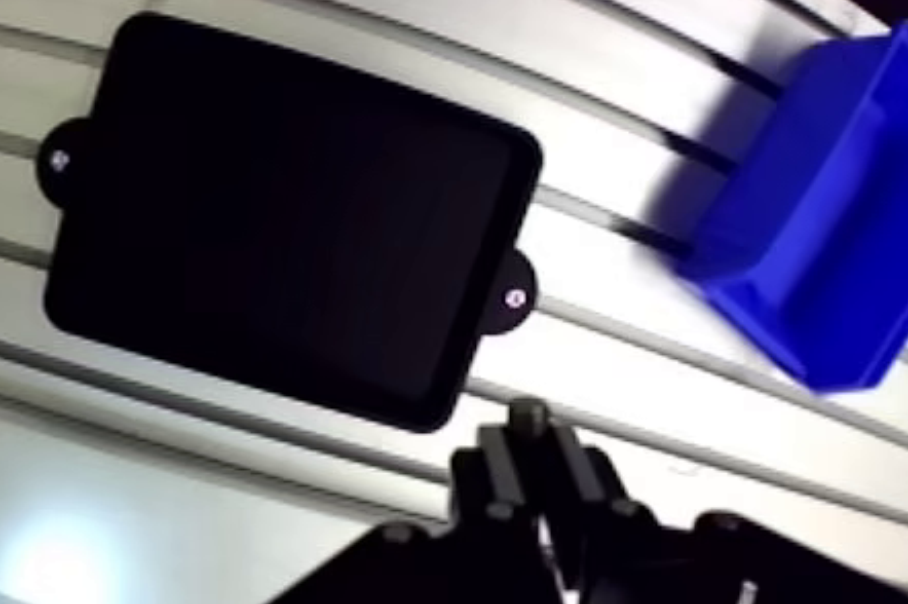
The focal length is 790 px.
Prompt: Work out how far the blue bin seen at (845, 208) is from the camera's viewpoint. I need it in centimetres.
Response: ~38.0cm.

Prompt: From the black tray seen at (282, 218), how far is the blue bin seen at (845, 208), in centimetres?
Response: ~30.6cm.

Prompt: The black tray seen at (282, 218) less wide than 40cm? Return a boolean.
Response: True

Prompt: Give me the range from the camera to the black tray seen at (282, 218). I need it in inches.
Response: ~13.5in.

